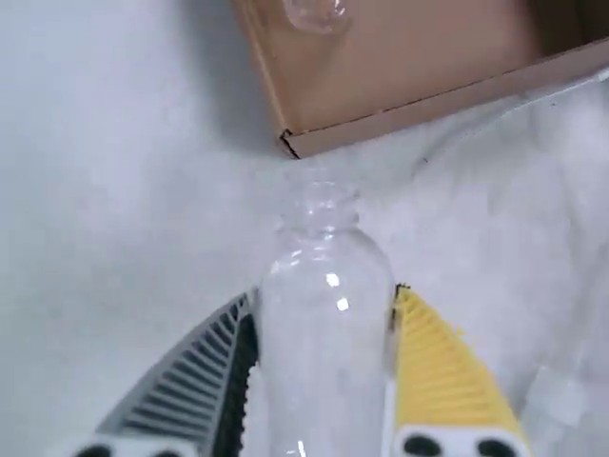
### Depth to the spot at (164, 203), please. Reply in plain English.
About 21.2 centimeters from the camera.

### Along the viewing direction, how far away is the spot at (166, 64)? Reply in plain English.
Looks like 21.3 centimeters.

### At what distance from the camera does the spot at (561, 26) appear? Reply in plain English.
Its depth is about 19.8 centimeters.

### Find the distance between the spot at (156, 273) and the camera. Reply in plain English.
21.2 centimeters or so.

